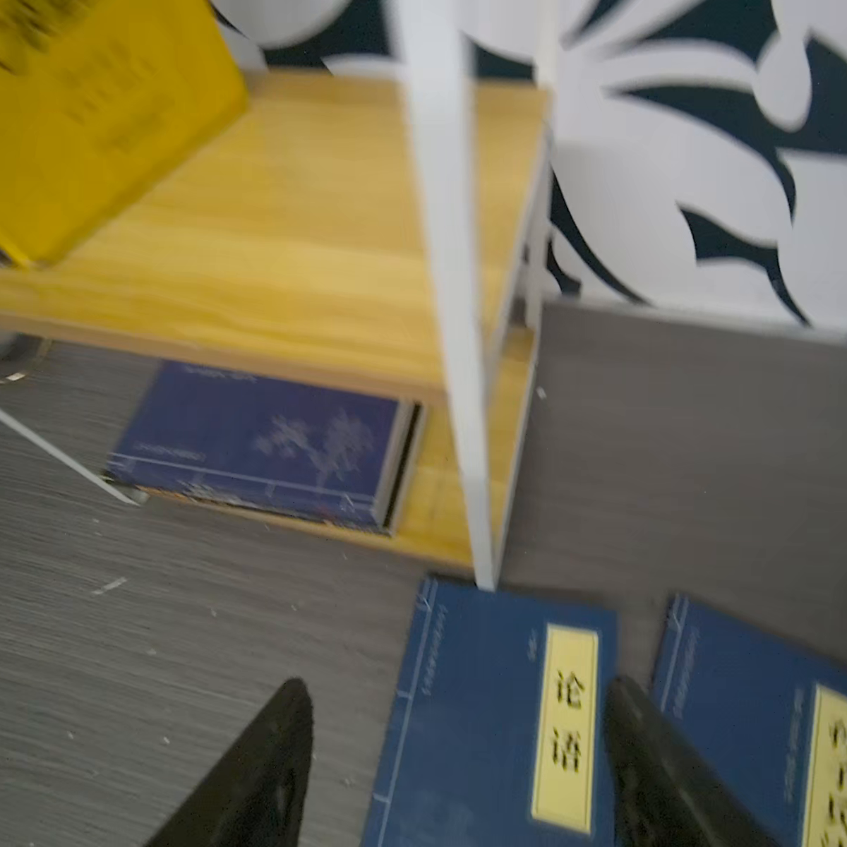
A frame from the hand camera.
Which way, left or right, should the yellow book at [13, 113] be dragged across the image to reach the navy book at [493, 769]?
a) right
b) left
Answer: a)
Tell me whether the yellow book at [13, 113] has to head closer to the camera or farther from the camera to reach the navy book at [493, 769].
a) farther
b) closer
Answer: a)
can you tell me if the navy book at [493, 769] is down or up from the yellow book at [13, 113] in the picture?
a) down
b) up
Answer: a)
